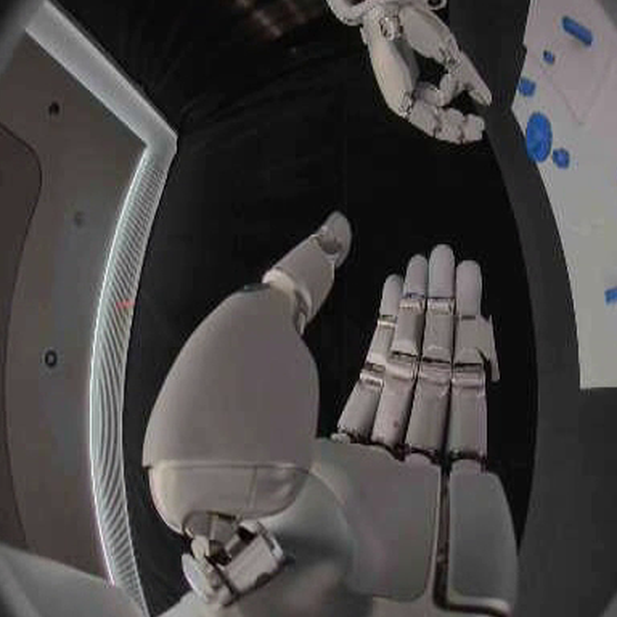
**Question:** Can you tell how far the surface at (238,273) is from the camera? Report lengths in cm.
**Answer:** About 70.8 centimetres

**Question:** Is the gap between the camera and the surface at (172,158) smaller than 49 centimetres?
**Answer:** No

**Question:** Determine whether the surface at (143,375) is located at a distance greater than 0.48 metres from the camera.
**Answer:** Yes

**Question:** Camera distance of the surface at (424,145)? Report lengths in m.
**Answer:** About 0.578 metres

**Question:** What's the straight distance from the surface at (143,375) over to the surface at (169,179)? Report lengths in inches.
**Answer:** About 34.2 inches

